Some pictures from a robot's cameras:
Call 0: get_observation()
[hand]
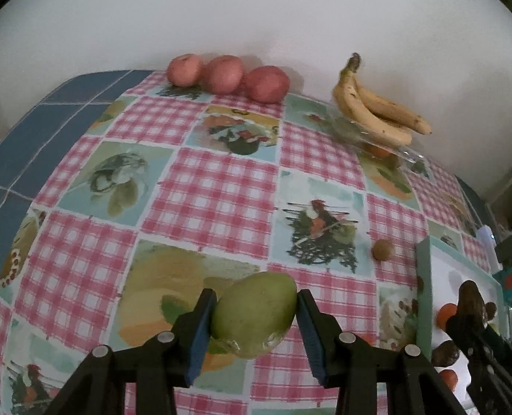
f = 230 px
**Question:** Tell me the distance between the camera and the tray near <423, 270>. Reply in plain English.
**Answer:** The distance between the lens and the tray near <423, 270> is 22.0 cm.

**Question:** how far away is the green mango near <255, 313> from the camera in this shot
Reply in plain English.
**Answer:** Seen from the camera, the green mango near <255, 313> lies at a depth of 8.9 cm.

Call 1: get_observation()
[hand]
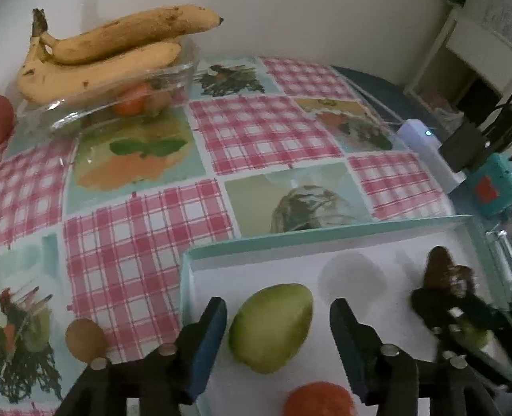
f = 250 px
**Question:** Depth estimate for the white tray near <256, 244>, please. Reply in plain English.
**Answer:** The z-distance from the camera to the white tray near <256, 244> is 13.8 cm.

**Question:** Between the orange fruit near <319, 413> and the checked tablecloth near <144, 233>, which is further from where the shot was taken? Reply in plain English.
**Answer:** Comparing how far the checked tablecloth near <144, 233> and the orange fruit near <319, 413> are from the camera, the farther is the checked tablecloth.

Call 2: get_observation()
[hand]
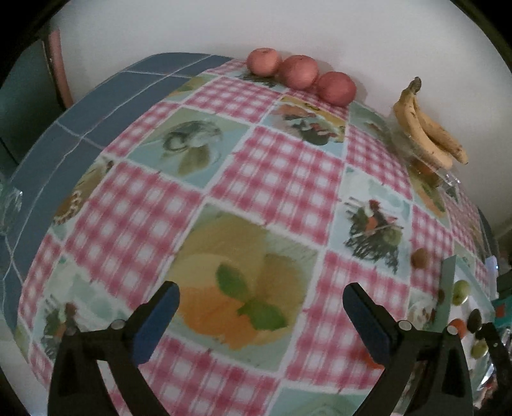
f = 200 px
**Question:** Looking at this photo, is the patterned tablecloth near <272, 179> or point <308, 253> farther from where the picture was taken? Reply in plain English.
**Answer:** Comparing point <308, 253> and the patterned tablecloth near <272, 179>, the more distant object is the patterned tablecloth near <272, 179>.

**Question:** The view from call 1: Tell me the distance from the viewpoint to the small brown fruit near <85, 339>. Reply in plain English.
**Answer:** The estimated depth of the small brown fruit near <85, 339> from the camera is 9.4 cm.

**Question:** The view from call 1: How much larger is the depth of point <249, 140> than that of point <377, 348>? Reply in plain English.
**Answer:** The offset in depth of point <249, 140> relative to point <377, 348> is 14.5 cm.

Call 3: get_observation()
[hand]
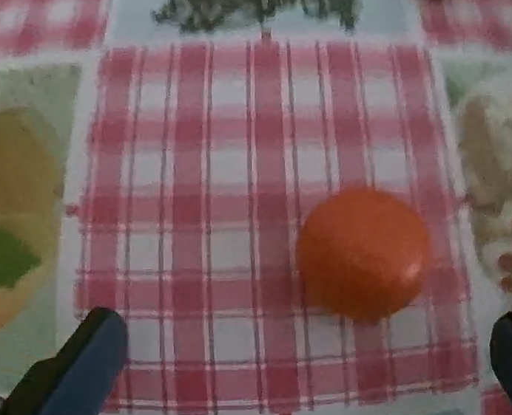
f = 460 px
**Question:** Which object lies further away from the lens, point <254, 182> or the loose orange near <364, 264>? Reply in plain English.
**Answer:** Between point <254, 182> and the loose orange near <364, 264>, the greater distance from the camera belongs to point <254, 182>.

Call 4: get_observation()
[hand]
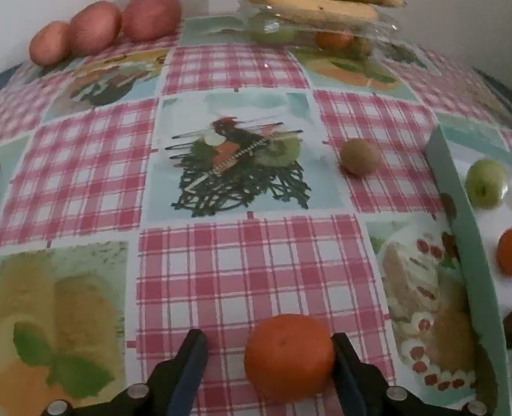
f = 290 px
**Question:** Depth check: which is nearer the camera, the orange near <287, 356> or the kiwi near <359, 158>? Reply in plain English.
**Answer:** Between the orange near <287, 356> and the kiwi near <359, 158>, the one more in the foreground is the orange.

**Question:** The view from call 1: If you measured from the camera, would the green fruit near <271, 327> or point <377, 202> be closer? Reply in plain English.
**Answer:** Of the green fruit near <271, 327> and point <377, 202>, the shallower in depth is the green fruit near <271, 327>.

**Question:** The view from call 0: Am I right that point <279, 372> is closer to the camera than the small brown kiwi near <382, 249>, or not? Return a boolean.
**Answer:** true

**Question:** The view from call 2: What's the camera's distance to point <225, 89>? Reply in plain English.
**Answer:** The range from the camera to point <225, 89> is 26.9 cm.

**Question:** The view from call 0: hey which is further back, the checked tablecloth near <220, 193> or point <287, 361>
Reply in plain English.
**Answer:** Out of the checked tablecloth near <220, 193> and point <287, 361>, the one further from the camera is the checked tablecloth near <220, 193>.

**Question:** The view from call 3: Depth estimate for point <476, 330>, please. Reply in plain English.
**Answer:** The scene depth at point <476, 330> is 13.0 cm.

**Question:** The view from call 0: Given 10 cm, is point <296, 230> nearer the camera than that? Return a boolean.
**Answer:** false

